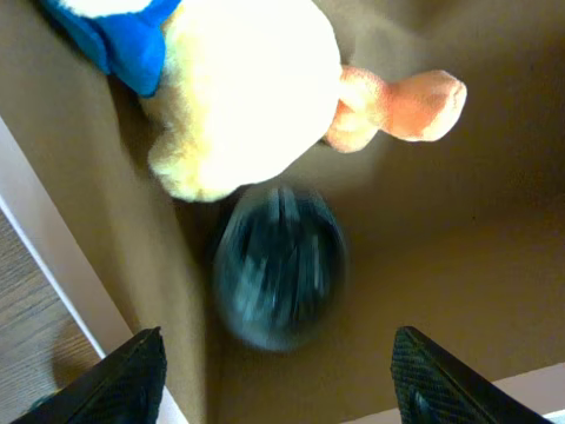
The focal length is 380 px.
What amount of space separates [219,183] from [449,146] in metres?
0.115

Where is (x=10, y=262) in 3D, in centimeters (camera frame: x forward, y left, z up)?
(19.3, 13.9, -2.6)

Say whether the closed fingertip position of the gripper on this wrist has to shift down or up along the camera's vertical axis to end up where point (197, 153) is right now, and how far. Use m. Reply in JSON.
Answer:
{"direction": "up", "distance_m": 0.051}

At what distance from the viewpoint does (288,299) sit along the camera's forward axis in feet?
0.476

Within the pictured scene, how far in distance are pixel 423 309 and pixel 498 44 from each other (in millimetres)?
117

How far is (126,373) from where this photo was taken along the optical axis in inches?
2.90

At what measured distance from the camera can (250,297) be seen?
0.145 meters

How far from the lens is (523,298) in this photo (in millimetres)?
136

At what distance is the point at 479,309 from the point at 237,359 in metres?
0.095

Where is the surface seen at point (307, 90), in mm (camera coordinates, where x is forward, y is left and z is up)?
(111, -7, 35)

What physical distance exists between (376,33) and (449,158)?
0.066 meters

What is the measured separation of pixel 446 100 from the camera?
0.367ft

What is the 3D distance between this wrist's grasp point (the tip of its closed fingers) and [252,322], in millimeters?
52

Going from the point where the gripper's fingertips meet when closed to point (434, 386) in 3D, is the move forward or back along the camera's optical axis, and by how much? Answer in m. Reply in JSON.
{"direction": "back", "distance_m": 0.024}

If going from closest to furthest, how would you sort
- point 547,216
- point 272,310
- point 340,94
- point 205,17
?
point 205,17 < point 340,94 < point 272,310 < point 547,216

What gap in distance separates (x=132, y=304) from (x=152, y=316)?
10mm

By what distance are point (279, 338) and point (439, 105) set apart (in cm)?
9.9

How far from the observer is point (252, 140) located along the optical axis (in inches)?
4.46

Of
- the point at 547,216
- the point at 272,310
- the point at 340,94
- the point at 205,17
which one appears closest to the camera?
the point at 205,17

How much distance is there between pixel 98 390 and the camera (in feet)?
0.209

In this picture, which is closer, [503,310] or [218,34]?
[218,34]

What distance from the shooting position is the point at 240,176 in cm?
12.1

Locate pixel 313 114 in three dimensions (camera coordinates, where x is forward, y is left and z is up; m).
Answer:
(0.116, -0.009, 0.029)

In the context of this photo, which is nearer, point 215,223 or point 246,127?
point 246,127

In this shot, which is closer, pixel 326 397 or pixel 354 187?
pixel 326 397

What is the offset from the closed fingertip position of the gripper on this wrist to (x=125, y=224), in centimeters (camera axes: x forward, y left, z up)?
(1.3, 4.3, 3.0)

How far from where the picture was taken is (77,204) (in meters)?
0.088
